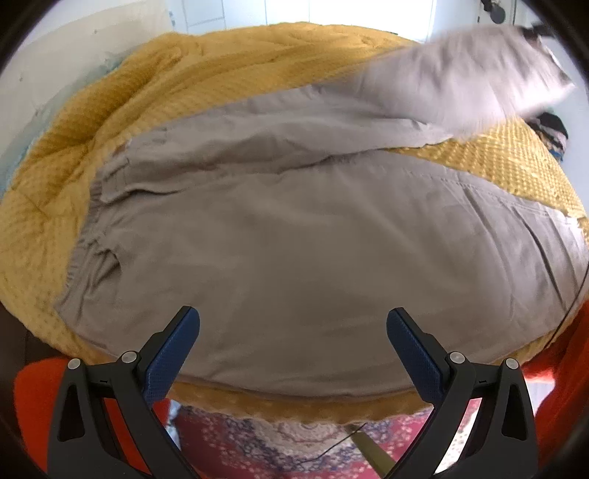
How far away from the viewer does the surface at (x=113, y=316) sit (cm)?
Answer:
Close to 14.1 cm.
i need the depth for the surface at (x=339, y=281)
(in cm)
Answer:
Around 16.5 cm.
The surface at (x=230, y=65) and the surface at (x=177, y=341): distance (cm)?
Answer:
I'd say 65.3 cm.
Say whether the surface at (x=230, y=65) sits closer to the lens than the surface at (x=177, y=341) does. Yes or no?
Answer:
no
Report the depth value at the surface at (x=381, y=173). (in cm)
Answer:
Somewhere near 22.5 cm.
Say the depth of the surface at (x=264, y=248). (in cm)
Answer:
It's about 18.0 cm away.
